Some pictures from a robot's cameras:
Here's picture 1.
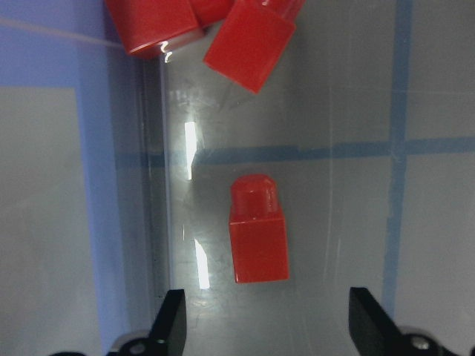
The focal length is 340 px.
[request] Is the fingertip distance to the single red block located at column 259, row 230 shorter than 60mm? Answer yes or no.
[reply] Yes
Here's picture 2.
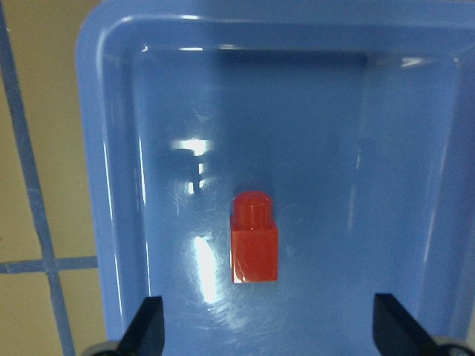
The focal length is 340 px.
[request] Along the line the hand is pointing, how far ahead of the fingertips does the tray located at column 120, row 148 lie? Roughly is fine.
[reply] ~75mm
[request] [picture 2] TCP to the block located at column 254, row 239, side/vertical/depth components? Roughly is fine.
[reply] Left 3mm, up 11mm and forward 67mm
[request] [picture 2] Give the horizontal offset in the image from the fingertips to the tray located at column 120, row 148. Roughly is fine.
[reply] Left 92mm
